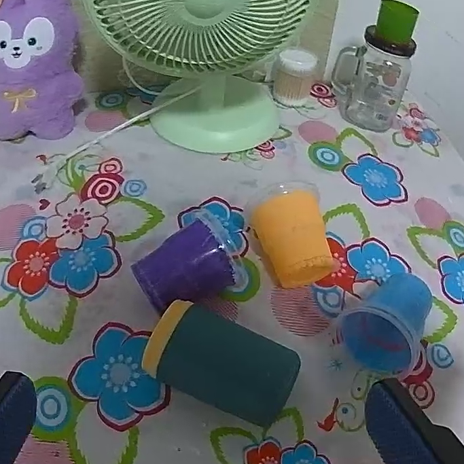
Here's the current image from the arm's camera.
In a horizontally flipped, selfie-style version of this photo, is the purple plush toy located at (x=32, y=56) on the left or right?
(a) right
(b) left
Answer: a
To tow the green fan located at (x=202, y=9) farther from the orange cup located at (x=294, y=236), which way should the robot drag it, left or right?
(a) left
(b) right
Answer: a
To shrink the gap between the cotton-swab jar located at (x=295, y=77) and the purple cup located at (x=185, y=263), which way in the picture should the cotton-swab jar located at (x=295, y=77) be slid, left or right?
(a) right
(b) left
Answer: b
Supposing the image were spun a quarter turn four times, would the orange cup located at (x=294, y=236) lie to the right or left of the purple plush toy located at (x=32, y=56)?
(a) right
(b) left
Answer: a
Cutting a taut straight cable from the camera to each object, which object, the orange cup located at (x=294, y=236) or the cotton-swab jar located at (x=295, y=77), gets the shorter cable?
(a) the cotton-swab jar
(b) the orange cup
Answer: b
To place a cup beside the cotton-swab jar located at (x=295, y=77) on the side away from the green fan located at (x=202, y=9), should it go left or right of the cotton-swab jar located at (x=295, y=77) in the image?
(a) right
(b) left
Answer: a
